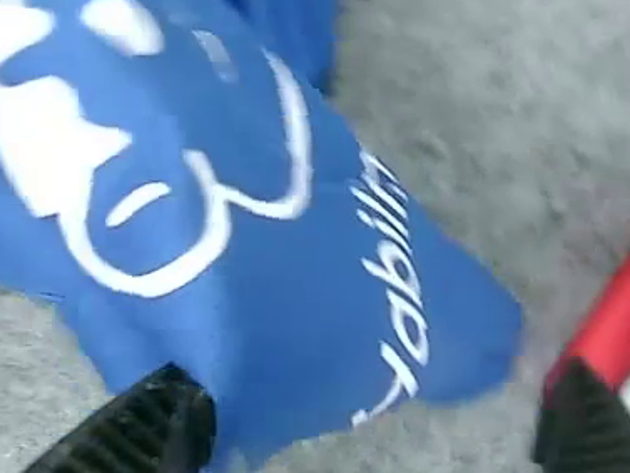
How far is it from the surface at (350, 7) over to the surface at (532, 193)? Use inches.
about 3.1 inches
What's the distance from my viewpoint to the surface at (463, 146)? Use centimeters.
about 23.2 centimeters
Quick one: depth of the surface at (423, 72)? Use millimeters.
about 226 millimeters
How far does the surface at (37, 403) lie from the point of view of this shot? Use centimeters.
about 24.8 centimeters
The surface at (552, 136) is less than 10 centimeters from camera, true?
no
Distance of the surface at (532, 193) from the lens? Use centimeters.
about 23.7 centimeters
